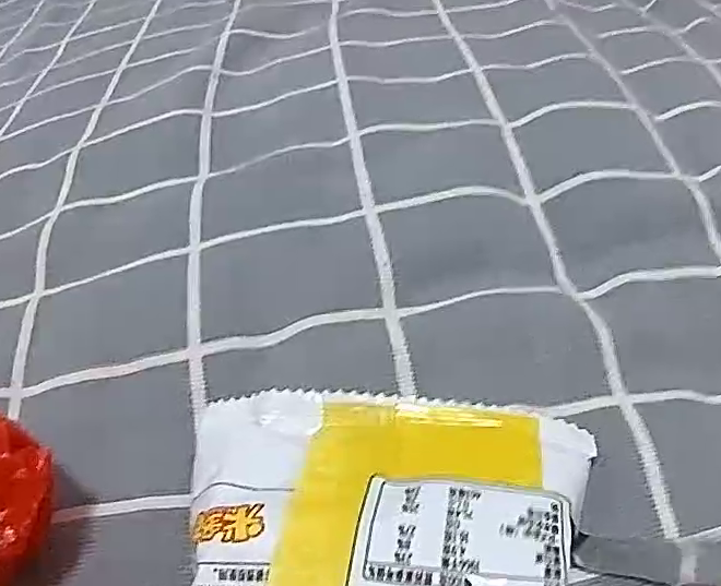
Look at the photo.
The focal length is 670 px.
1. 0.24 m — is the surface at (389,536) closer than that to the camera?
yes
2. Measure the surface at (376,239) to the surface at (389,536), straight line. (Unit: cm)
9.3
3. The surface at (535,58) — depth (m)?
0.248
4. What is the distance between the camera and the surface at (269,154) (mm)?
212
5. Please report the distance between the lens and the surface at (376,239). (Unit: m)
0.180
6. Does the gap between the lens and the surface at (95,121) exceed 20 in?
no
